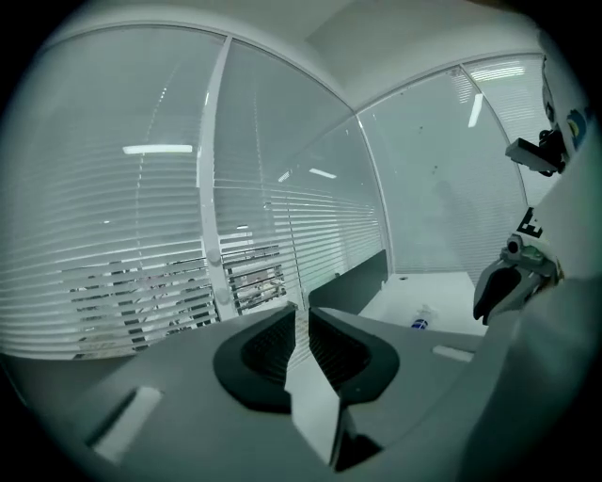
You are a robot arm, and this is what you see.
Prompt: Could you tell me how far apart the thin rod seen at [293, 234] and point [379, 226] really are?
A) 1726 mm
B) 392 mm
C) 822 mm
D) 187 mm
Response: C

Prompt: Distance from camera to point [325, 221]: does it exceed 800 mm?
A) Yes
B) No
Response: B

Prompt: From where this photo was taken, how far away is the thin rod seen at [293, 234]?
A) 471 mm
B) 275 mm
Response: A

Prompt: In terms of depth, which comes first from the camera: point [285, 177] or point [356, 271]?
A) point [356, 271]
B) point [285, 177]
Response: B

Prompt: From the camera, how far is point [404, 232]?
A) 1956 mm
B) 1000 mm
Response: B

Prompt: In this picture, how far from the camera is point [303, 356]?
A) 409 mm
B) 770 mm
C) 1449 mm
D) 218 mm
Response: A

